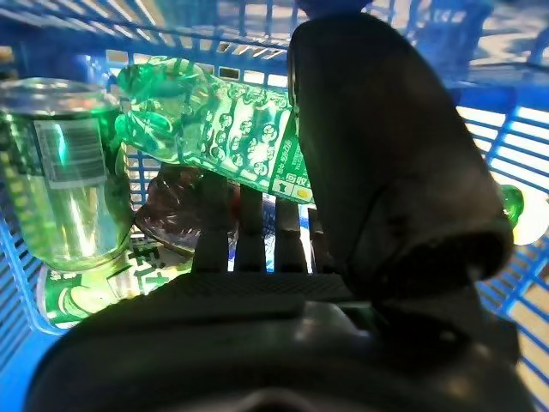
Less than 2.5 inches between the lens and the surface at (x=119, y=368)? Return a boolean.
true
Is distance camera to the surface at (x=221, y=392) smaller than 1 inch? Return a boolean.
false
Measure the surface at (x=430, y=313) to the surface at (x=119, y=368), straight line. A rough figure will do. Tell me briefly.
The distance from the surface at (x=430, y=313) to the surface at (x=119, y=368) is 2 inches.
